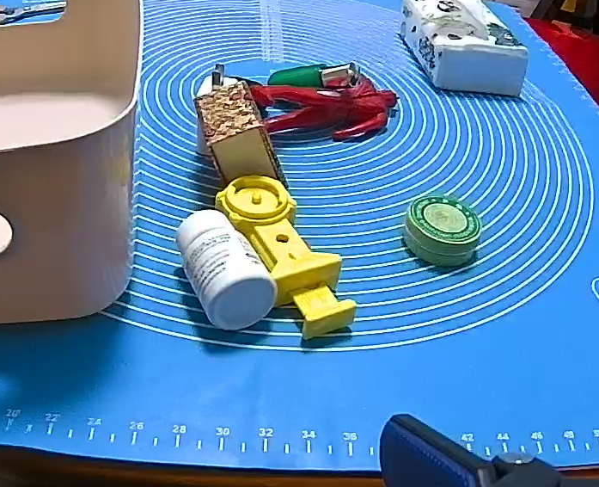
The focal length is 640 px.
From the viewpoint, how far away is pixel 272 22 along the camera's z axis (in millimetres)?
659

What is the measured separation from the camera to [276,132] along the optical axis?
1.586ft

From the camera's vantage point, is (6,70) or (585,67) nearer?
(6,70)

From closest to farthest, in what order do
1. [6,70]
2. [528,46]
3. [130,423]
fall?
[130,423], [6,70], [528,46]

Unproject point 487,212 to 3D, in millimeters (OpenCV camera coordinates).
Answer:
(133, -22, 439)

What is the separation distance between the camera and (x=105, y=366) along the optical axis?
30.1cm

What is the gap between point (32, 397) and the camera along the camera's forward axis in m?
0.281

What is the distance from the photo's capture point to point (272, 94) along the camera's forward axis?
449mm

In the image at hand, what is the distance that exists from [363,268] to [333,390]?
0.092m

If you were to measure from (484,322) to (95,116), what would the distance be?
1.061 ft

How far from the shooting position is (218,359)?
0.314 m

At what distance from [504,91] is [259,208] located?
328mm

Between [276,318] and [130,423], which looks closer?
[130,423]

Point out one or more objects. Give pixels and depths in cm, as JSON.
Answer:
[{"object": "tissue box", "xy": [461, 42], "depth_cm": 54.9}, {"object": "yellow plastic toy", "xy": [281, 253], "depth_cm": 35.0}, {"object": "green round tin", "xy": [440, 229], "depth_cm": 38.5}, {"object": "white pill bottle", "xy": [227, 268], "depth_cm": 31.3}, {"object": "brown charger block", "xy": [238, 128], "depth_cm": 37.8}, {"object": "blue mat", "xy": [517, 184], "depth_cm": 47.2}]

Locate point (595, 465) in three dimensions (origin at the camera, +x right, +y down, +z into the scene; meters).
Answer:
(0.156, 0.109, 0.290)

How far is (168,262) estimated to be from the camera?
36.3 cm

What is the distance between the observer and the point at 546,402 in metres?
0.318

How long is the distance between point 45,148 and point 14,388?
0.409 feet
